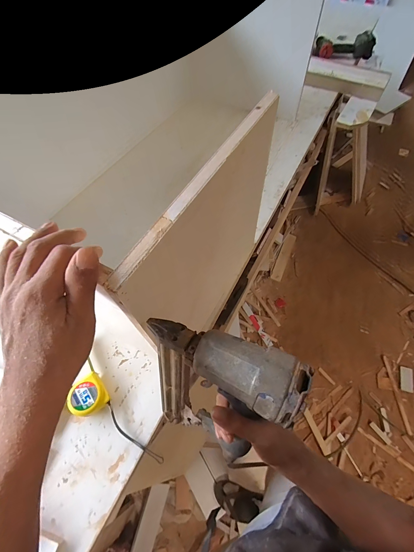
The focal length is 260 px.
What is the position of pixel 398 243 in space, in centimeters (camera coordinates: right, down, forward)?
(117.4, -19.7, 160.0)

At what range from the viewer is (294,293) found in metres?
1.467

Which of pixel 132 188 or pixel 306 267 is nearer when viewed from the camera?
pixel 132 188

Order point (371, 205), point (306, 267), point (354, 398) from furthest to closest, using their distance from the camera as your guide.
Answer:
1. point (371, 205)
2. point (306, 267)
3. point (354, 398)

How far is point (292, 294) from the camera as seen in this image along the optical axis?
1462 mm

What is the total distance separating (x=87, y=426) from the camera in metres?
0.485

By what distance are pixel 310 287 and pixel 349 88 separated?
3.046ft

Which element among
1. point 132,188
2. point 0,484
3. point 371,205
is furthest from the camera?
point 371,205

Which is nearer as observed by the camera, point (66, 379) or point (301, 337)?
point (66, 379)

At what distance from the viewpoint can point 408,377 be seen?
4.027ft

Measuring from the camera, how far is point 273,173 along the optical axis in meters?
0.795

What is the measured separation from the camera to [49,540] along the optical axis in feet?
1.290

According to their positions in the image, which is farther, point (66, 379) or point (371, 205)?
point (371, 205)

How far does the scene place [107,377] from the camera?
1.733 ft

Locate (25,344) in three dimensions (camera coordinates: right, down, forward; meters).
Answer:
(-0.127, 0.048, 0.183)

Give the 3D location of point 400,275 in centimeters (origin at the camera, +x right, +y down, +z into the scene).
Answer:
(111.0, -0.6, 149.0)

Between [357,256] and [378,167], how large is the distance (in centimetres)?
75.6

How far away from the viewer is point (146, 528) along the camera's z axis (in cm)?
98.3

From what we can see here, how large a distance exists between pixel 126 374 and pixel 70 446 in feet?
0.486

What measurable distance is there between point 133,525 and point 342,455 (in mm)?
869

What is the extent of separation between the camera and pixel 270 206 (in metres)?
0.739

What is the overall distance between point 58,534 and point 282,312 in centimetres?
121.4

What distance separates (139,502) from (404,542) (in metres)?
1.060
